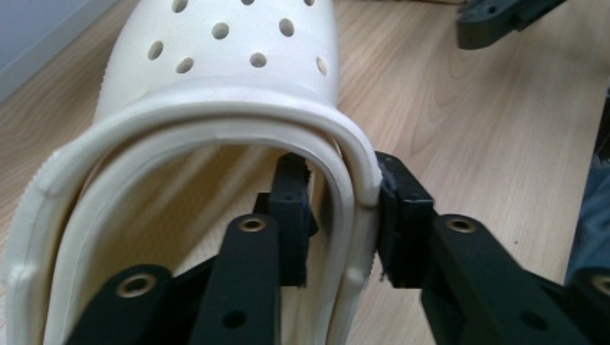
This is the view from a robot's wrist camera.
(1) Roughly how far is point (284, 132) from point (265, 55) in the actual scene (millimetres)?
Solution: 34
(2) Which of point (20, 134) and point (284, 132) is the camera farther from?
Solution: point (20, 134)
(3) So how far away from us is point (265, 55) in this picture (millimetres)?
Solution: 95
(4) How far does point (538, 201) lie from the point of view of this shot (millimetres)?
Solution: 215
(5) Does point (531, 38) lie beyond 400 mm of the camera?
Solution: no
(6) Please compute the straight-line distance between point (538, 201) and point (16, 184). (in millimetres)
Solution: 303
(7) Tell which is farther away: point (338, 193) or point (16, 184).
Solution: point (16, 184)
